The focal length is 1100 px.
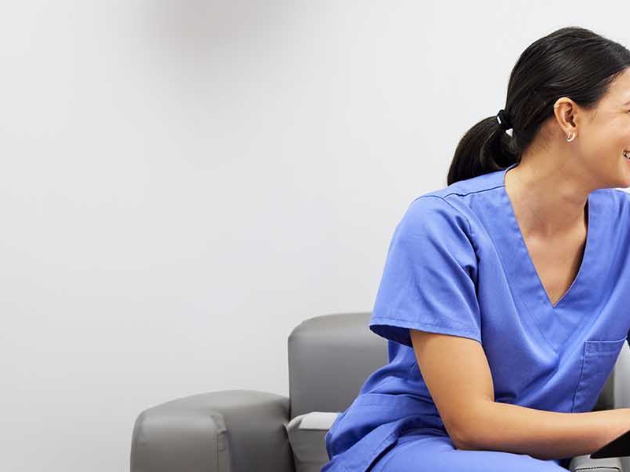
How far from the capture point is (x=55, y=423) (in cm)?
270

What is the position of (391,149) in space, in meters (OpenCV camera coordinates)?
(0.18, -0.20, 2.51)

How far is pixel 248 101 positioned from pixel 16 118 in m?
0.54

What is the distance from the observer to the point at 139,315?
2.64 metres

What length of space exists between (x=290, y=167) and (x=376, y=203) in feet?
0.71

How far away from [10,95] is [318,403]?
104 centimetres

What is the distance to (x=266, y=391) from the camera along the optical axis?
8.57 ft

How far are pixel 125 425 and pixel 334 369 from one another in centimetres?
65

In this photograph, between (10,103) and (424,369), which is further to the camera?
(10,103)

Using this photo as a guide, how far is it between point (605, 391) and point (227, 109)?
1071mm

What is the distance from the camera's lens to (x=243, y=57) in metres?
2.56

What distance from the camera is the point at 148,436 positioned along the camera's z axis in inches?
78.6

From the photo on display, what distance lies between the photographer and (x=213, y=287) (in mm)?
2617

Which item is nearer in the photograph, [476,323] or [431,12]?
[476,323]

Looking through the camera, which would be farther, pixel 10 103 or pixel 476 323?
pixel 10 103

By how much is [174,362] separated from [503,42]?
1.07m

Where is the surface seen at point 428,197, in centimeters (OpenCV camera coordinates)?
(17, -6, 166)

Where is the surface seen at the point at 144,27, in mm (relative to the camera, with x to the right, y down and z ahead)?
(-389, -482, 2591)

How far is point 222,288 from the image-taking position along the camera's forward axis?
8.58ft

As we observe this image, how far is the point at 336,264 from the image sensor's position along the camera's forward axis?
2555 mm

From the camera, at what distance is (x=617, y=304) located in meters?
1.68
